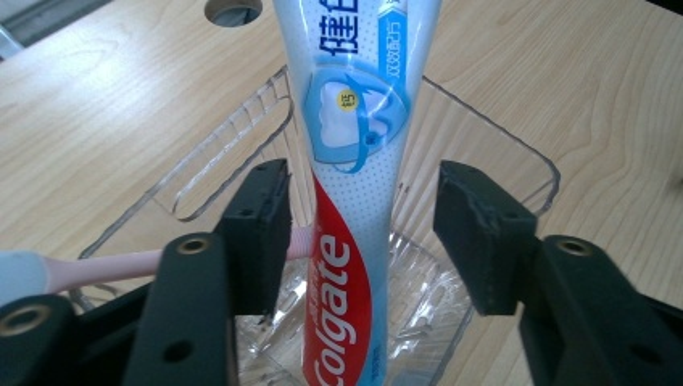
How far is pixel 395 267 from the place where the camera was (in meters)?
0.200

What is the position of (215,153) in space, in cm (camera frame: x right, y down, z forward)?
(-8.3, -2.6, 23.0)

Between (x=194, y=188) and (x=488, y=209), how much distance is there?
0.610 feet

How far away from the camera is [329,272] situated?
0.109 metres

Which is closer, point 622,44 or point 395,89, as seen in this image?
point 395,89

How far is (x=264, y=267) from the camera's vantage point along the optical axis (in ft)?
0.253

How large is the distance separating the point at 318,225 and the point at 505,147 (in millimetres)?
190

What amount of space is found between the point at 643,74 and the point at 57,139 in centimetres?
43.6

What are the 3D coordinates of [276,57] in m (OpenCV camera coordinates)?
(-0.051, -0.106, 0.272)

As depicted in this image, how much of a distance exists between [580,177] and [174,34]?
0.320 metres

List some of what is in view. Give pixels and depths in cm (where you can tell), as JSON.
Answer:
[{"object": "clear holder", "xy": [516, 161]}, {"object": "toothpaste tube", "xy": [355, 200], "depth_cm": 10.0}, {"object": "pink toothbrush", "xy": [103, 269], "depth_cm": 7.4}]

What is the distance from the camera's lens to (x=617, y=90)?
0.875 feet

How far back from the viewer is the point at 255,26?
0.939 feet

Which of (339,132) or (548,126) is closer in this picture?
(339,132)

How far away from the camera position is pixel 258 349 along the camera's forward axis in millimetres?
177

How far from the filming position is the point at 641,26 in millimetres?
301

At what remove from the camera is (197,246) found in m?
0.074

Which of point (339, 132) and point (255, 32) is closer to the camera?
point (339, 132)
